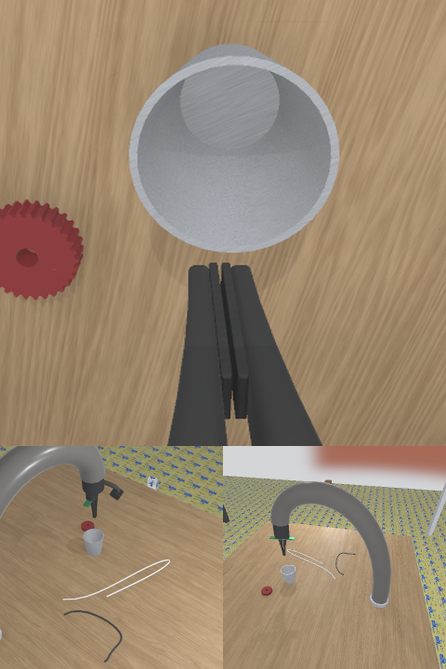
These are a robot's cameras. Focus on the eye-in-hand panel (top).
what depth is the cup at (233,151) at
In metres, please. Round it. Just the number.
0.29
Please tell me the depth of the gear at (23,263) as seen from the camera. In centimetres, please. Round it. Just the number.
32
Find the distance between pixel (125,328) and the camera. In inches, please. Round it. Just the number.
14
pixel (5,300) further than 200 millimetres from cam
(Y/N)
Y
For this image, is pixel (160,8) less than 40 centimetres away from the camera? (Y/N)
Y
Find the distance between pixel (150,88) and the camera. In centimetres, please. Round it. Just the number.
29
